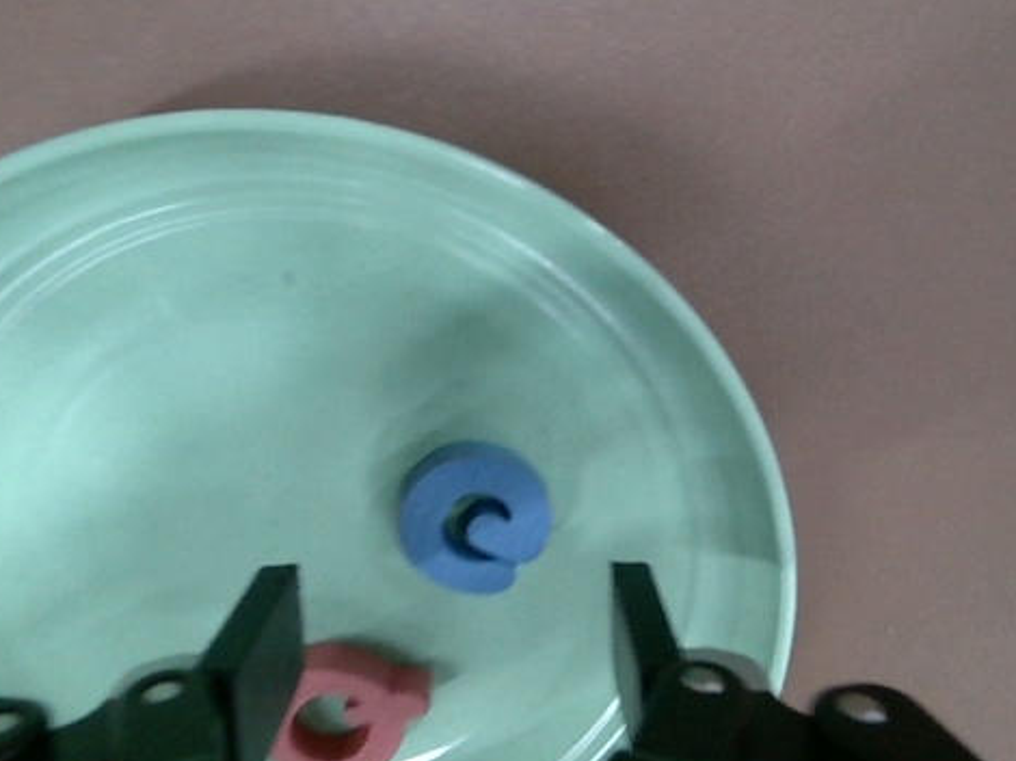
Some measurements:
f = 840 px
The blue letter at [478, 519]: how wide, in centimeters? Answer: 3.0 cm
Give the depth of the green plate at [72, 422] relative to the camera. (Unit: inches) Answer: 6.6 in
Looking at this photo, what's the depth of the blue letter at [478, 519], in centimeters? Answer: 17.3 cm
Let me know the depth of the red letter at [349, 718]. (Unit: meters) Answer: 0.185 m
